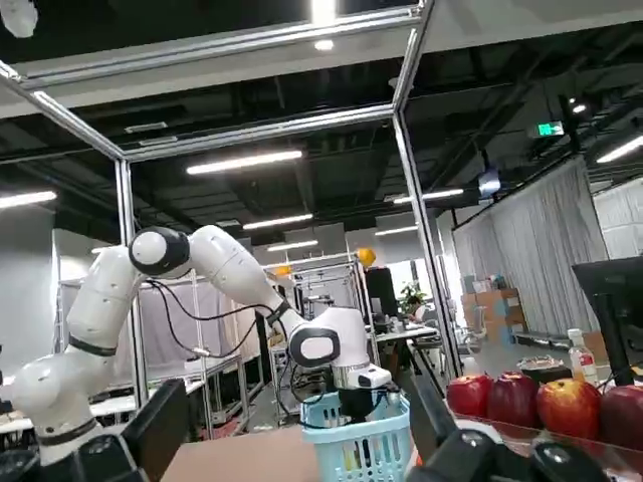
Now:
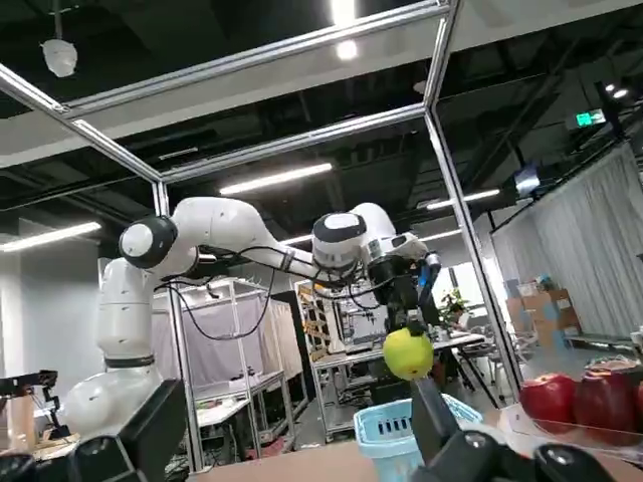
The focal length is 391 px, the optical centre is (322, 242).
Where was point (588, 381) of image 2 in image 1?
[500, 382]
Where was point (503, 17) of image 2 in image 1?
[478, 24]
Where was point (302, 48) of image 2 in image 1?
[281, 42]
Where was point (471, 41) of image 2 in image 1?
[443, 46]
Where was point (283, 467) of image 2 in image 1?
[232, 448]
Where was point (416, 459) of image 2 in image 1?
[353, 445]
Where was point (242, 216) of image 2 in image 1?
moved
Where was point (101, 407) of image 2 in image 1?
[50, 389]
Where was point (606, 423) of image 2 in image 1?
[511, 419]
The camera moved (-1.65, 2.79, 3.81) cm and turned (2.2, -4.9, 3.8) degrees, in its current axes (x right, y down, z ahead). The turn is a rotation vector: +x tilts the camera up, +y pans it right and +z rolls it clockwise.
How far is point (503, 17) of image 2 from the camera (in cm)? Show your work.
In image 1: (478, 24)
Lens distortion: small
Corrected for the turn = (478, 24) rotated by (-2.2, 4.9, -3.8) degrees = (500, 25)
Shift in y = 25 - 17 = 8 px, too small to triangulate
Depth by eye ~ 256.5 cm
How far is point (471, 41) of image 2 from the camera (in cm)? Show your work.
In image 1: (443, 46)
Lens distortion: small
Corrected for the turn = (443, 46) rotated by (-2.2, 4.9, -3.8) degrees = (465, 50)
Shift in y = 50 - 41 = 9 px, too small to triangulate
Depth by eye ~ 258.9 cm
